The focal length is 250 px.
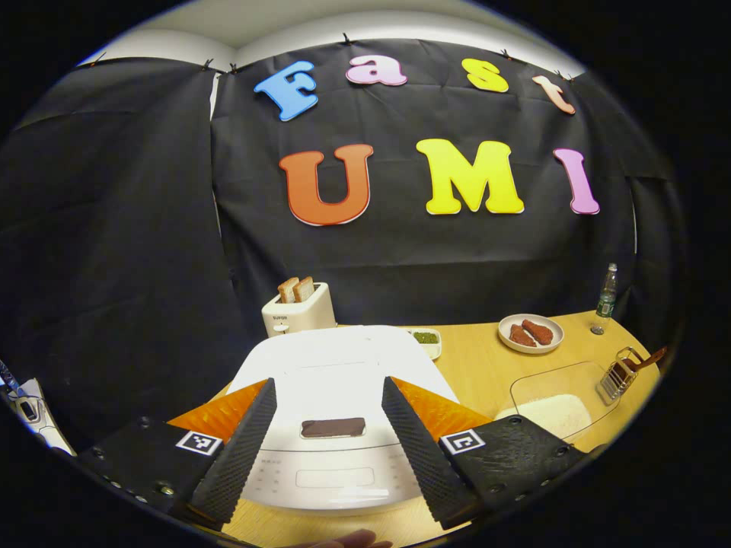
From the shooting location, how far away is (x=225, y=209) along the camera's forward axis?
755mm

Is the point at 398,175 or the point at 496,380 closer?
the point at 496,380

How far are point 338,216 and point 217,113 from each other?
78.3cm

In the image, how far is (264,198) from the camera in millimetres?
768

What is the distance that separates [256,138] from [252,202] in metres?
0.303

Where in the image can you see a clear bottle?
(605,298)

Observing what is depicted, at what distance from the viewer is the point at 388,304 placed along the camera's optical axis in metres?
0.837

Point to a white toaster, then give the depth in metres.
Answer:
(298, 308), 0.527 metres

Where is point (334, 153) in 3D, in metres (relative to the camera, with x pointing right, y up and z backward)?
(-0.094, 0.471, -0.735)

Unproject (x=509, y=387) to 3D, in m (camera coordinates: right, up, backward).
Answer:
(0.317, -0.267, -0.399)

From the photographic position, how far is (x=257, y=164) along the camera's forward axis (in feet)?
2.436

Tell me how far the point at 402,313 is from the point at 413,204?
0.425 m

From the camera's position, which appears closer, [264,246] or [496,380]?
[496,380]

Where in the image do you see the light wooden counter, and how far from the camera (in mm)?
(483, 361), 510 mm

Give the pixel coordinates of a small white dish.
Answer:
(426,340)

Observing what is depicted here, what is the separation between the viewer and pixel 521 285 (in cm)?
76.5

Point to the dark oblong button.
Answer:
(333,427)

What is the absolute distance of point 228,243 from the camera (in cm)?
79.6

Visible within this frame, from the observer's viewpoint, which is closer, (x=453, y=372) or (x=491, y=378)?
(x=491, y=378)

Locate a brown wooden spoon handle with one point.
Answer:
(648, 361)

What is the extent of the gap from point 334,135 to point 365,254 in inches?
19.55

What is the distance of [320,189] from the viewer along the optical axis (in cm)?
76.7

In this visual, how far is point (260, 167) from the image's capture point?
29.35 inches
